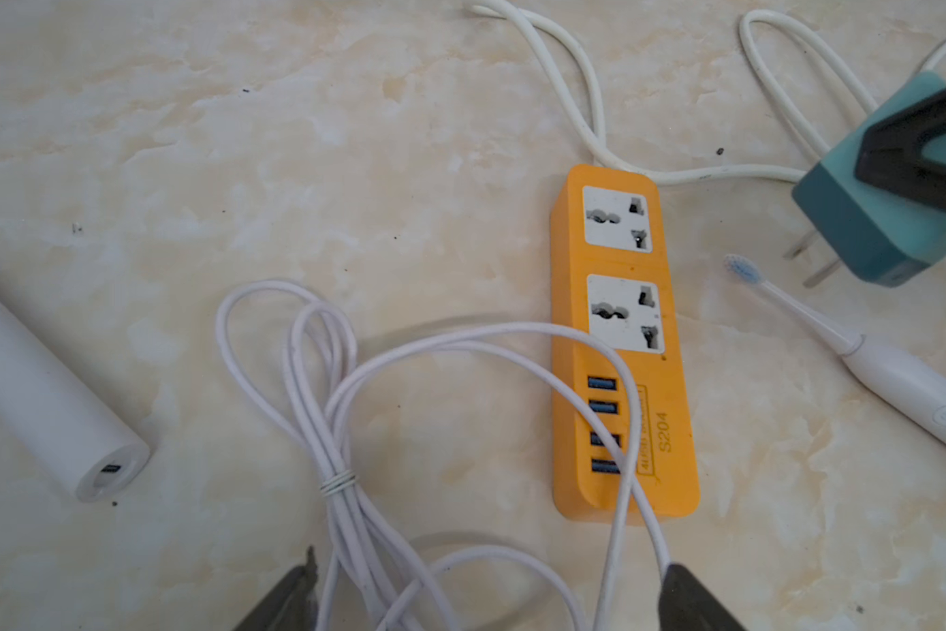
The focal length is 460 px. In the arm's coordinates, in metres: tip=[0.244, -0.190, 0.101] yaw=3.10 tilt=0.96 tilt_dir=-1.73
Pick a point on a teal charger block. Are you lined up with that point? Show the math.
Teal charger block: at (889, 234)
Going straight down, the gripper lands at: (451, 592)
Error right in the picture ≈ 0.103 m
Error up in the picture ≈ 0.078 m
Picture right, in the arm's axes = (cos(yaw), sin(yaw)) = (cos(3.10), sin(3.10)) = (-0.999, 0.042)
Picture up, in the arm's axes = (-sin(yaw), cos(yaw)) = (-0.042, -0.999)
Move = error right × picture right + error up × picture up = 0.103 × (-0.999, 0.042) + 0.078 × (-0.042, -0.999) = (-0.106, -0.074) m
Goal = tip + move = (0.244, -0.190) + (-0.106, -0.074) = (0.138, -0.264) m
Distance to move = √((-0.106)² + (-0.074)²) = 0.129 m
Lined up (within 0.02 m)? 0.129 ≥ 0.02, so no
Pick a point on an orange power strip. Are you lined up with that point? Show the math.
Orange power strip: at (612, 291)
Going straight down, the gripper lands at: (451, 592)
Error right in the picture ≈ 0.064 m
Error up in the picture ≈ 0.111 m
Picture right, in the arm's axes = (cos(yaw), sin(yaw)) = (cos(3.10), sin(3.10)) = (-0.999, 0.042)
Picture up, in the arm's axes = (-sin(yaw), cos(yaw)) = (-0.042, -0.999)
Move = error right × picture right + error up × picture up = 0.064 × (-0.999, 0.042) + 0.111 × (-0.042, -0.999) = (-0.069, -0.108) m
Goal = tip + move = (0.244, -0.190) + (-0.069, -0.108) = (0.175, -0.298) m
Distance to move = √((-0.069)² + (-0.108)²) = 0.128 m
Lined up (within 0.02 m)? 0.128 ≥ 0.02, so no
